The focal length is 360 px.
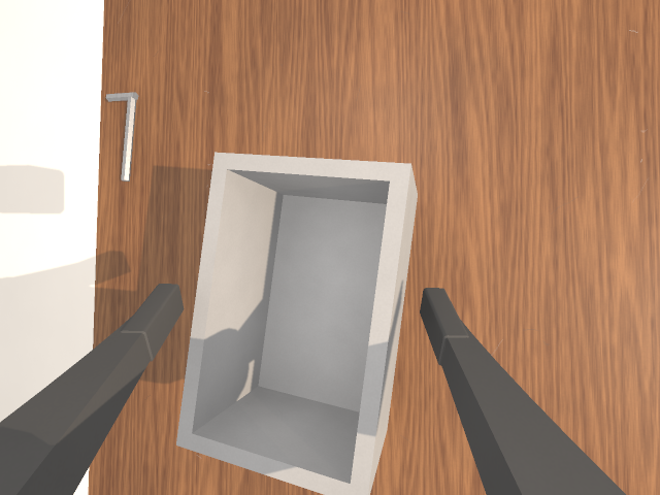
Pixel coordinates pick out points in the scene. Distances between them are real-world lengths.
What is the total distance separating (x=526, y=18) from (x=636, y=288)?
0.135 meters

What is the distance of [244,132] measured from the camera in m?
0.211

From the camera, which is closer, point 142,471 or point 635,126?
point 635,126

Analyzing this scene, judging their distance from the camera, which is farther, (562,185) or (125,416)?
(125,416)

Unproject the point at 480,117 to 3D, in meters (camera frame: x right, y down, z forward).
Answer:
(0.074, -0.064, 0.176)

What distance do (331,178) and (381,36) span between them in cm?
10.6

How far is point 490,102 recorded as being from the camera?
0.573ft

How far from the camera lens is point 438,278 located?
17.8 centimetres

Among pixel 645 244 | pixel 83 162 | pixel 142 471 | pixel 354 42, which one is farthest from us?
pixel 83 162

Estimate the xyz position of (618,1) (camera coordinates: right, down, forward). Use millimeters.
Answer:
(131, -111, 161)

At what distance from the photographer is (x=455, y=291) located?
6.92 inches

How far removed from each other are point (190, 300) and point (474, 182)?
0.174m

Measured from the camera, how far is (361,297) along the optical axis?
185 millimetres

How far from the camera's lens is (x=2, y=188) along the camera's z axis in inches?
10.52

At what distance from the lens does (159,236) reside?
0.225 meters

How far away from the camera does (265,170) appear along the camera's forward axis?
140 mm

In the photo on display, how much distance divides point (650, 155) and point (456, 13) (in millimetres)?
112
